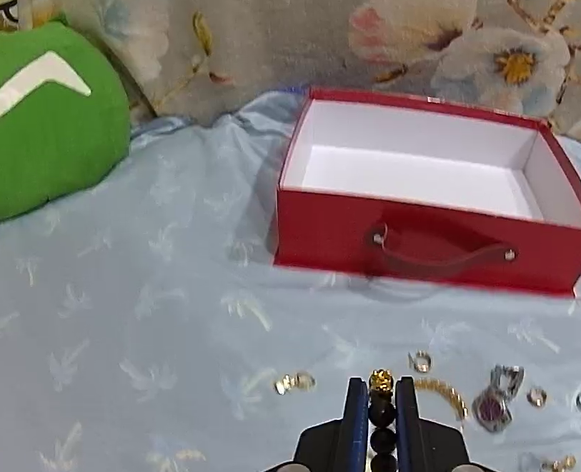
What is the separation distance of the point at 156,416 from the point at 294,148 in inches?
11.92

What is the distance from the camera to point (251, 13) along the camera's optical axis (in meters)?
0.580

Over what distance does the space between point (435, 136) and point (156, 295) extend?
0.417 meters

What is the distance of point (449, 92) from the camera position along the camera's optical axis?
2.110 ft

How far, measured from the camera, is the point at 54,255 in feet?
1.467

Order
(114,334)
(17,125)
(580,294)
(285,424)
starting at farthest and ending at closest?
(17,125) → (580,294) → (114,334) → (285,424)

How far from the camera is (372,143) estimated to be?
1.981 feet

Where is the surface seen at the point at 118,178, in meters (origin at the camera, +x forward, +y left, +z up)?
(0.563, 0.235, 0.080)

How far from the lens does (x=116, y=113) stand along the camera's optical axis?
2.010 ft

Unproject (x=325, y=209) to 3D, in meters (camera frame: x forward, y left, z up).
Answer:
(0.393, -0.031, 0.024)

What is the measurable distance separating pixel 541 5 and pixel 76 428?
0.734 m

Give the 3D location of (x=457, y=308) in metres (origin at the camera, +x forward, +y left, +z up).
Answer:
(0.388, -0.156, -0.068)

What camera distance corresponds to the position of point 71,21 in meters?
0.598

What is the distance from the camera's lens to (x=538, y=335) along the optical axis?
35.8 centimetres

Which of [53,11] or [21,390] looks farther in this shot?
[53,11]

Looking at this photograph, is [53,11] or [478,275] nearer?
[478,275]

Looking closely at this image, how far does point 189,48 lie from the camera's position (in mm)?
620

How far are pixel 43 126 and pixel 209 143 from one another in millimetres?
241

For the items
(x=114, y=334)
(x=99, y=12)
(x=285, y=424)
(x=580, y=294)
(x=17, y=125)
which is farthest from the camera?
(x=99, y=12)

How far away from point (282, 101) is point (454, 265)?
385mm

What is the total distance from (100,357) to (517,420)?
0.340m

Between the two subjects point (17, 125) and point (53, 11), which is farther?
point (53, 11)

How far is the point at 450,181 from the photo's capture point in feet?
1.840
